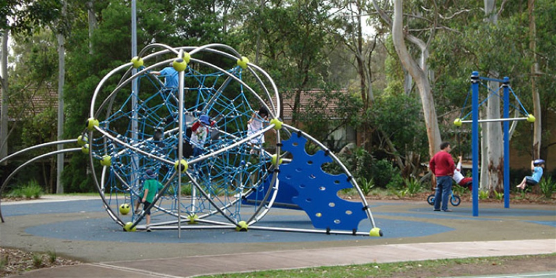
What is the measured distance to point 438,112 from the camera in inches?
1387

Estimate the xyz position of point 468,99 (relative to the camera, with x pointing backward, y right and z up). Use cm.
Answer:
(-3300, 847, 174)

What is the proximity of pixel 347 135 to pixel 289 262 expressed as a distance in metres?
30.5

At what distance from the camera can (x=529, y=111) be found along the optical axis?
34750 millimetres

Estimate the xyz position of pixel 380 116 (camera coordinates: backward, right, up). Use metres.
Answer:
(-35.59, 4.91, 1.08)

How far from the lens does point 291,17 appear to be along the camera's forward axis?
117 ft

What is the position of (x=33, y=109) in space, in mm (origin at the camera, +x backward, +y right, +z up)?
(-43594, -14299, 1700)

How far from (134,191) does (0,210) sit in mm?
4144

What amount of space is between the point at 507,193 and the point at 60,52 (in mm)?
23718

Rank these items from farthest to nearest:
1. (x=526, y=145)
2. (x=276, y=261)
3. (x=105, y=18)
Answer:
(x=526, y=145), (x=105, y=18), (x=276, y=261)

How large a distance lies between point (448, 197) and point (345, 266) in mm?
11484

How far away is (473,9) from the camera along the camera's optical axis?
2973 centimetres

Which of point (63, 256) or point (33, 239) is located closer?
point (63, 256)

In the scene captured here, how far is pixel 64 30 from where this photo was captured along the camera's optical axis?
633 inches

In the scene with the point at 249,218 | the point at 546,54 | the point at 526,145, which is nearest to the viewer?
the point at 249,218

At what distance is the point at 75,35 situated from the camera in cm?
3378

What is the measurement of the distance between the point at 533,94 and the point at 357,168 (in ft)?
27.0

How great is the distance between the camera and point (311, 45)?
36.8 metres

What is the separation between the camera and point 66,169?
116ft

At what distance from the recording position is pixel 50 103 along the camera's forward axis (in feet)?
142

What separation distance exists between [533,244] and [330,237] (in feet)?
11.3

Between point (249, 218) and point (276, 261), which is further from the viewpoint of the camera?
point (249, 218)
